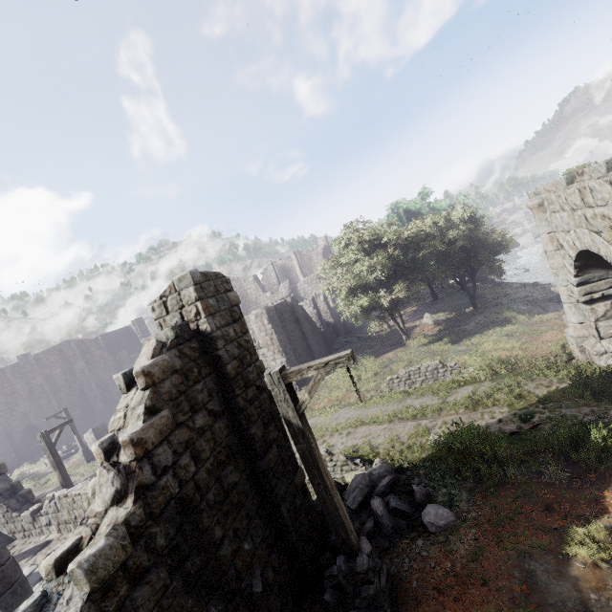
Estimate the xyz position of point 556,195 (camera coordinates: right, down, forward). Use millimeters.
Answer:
(7297, -3223, 8930)

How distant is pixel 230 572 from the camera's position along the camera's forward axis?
512 centimetres

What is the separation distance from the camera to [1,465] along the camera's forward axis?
36.5 feet

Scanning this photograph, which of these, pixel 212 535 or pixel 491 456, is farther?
pixel 491 456

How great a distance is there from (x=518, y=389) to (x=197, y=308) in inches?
406

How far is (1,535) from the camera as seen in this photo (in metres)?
11.2

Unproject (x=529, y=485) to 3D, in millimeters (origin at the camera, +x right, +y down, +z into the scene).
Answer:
(4905, 3939, 6723)

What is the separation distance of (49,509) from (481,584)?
12.5m

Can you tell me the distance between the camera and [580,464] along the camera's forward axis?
21.8 feet

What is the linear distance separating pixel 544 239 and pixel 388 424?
845 cm

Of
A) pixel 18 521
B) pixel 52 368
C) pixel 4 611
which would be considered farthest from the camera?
pixel 52 368

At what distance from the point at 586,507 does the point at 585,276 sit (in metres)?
6.86

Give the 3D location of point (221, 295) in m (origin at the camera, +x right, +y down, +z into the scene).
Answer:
(-1.93, -0.23, 6.98)

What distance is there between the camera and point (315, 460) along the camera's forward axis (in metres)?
5.20

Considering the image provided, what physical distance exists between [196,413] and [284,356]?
14.2 m

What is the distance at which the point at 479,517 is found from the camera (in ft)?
21.2

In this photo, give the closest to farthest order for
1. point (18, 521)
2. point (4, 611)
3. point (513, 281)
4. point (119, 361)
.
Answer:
point (4, 611) → point (18, 521) → point (513, 281) → point (119, 361)

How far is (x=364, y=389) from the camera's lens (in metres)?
15.9

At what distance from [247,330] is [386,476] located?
5.48 meters

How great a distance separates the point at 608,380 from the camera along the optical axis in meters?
8.16

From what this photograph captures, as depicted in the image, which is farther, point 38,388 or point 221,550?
point 38,388

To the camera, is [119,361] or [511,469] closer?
[511,469]

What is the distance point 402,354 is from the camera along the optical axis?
61.7 ft
